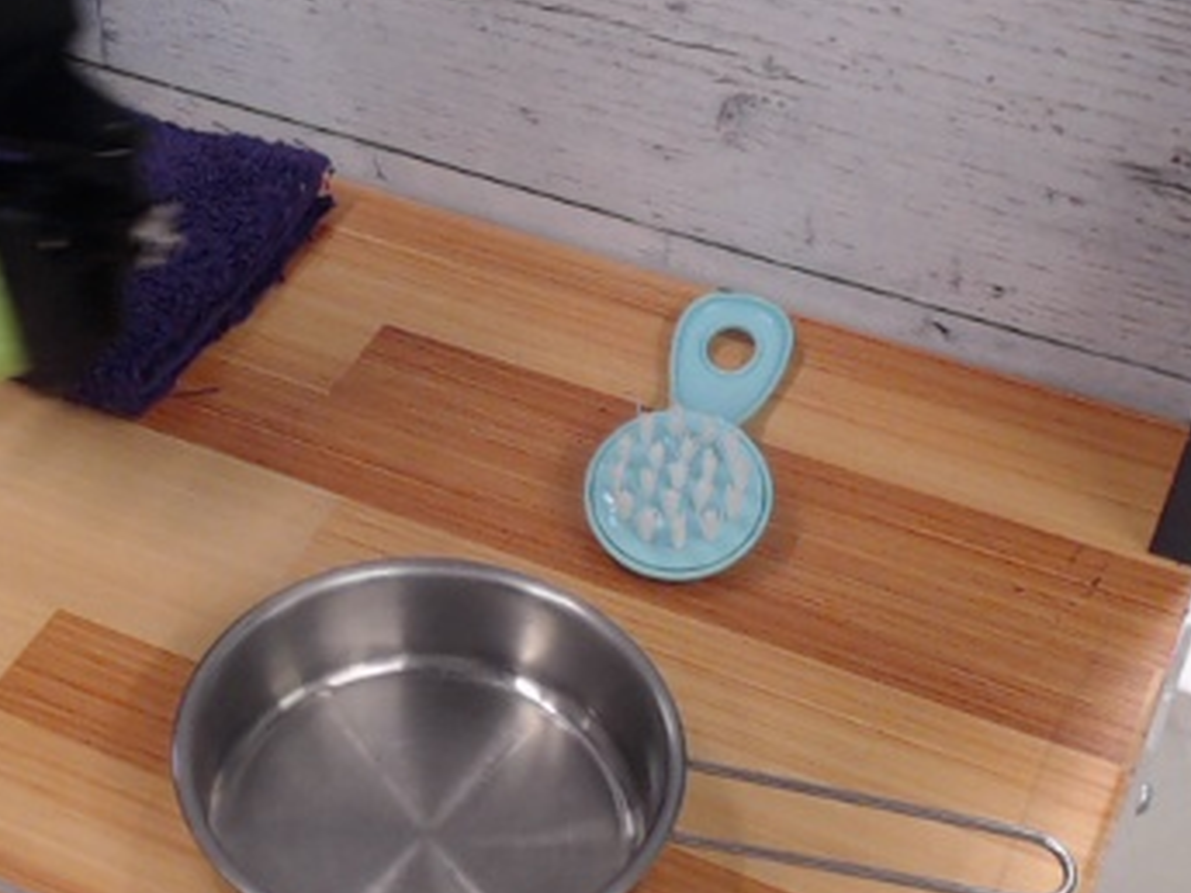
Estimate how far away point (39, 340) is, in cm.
43.8
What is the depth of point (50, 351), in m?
0.439
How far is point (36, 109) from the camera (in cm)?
41.3
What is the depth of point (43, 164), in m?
0.418
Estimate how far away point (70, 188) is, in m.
0.418
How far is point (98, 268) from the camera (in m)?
0.449
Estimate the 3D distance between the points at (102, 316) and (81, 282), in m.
0.012
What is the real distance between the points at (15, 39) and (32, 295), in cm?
5.1
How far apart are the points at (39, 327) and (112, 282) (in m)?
0.024
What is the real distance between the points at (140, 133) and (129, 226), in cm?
2.0
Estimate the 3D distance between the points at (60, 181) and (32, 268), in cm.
1.9
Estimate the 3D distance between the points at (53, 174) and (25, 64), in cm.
2.6
